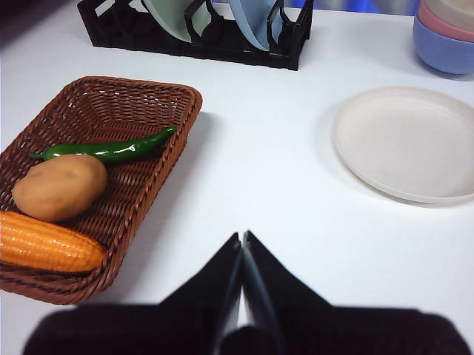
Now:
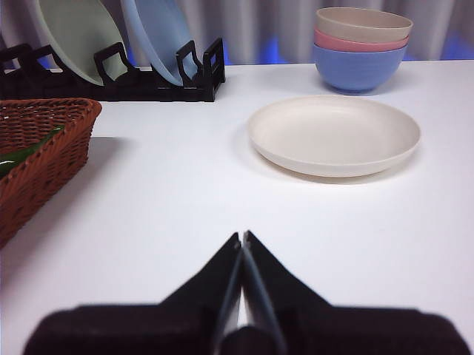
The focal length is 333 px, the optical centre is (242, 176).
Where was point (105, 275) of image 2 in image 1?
hidden
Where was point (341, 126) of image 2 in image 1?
[426, 129]
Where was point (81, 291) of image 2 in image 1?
hidden
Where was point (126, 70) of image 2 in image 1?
[210, 19]
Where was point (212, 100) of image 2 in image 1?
[296, 67]
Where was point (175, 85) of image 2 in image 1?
[261, 50]
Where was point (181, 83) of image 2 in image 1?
[266, 49]
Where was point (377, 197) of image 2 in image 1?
[444, 227]
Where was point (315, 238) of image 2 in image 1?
[381, 263]
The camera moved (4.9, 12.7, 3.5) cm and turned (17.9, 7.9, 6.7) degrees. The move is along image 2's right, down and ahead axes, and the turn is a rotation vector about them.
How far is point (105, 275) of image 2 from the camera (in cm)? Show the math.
In image 1: hidden, so can't triangulate
Depth by eye ≈ 26.3 cm
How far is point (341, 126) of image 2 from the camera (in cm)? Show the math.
In image 1: (426, 129)
Lens distortion: small
With the camera's turn undone = (426, 129) rotated by (-17.9, -7.9, -6.7) degrees = (369, 216)
Shift in y = 216 - 126 = 90 px
Pixels from centre = 216 - 176 = 40 px
Depth = (focal length × move down - pixels from centre × move ahead) / shift = (333 × 12.7 - 40 × 3.5) / 90 = (4229.1 - 140) / 90 = 4089.1 / 90 = 45.4 cm
